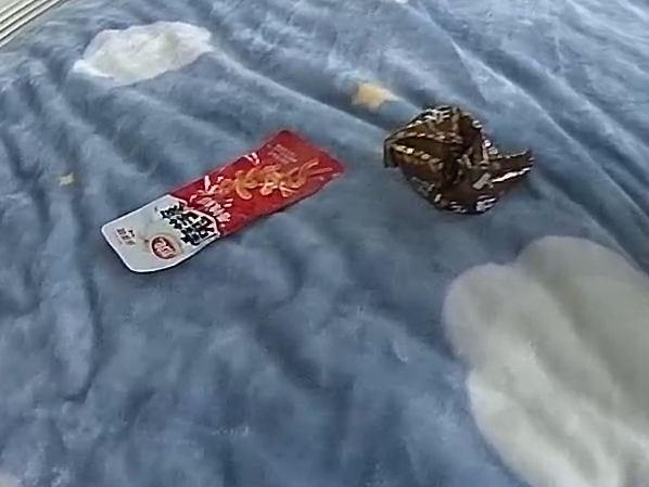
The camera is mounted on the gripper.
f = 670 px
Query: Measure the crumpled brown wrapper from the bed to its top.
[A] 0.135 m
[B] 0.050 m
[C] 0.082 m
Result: B
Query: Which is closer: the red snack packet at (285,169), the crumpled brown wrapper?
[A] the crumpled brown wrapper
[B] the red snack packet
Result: A
